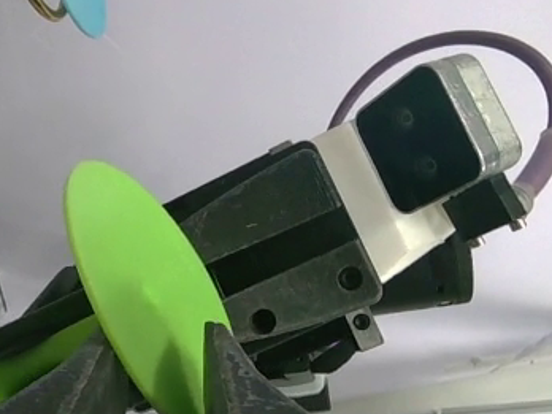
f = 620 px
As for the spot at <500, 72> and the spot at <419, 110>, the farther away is the spot at <500, 72>.
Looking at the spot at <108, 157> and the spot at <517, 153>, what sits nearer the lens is the spot at <517, 153>.
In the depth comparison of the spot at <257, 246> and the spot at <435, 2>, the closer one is the spot at <257, 246>.
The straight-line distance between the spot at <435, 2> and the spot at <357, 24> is 8.6 cm.
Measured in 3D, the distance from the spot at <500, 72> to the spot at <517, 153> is 60.0 cm.
